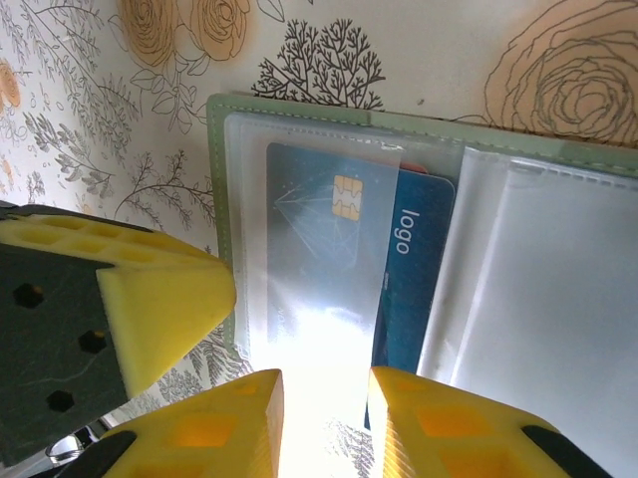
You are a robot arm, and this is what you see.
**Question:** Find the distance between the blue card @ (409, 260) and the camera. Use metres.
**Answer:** approximately 0.102 m

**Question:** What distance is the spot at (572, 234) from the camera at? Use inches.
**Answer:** approximately 3.0 in

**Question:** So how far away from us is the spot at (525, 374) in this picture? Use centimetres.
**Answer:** approximately 9.1 cm

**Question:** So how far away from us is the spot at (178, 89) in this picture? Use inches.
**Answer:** approximately 5.7 in

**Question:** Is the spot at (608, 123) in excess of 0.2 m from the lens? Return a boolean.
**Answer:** false

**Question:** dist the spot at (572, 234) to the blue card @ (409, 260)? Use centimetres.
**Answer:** approximately 3.8 cm

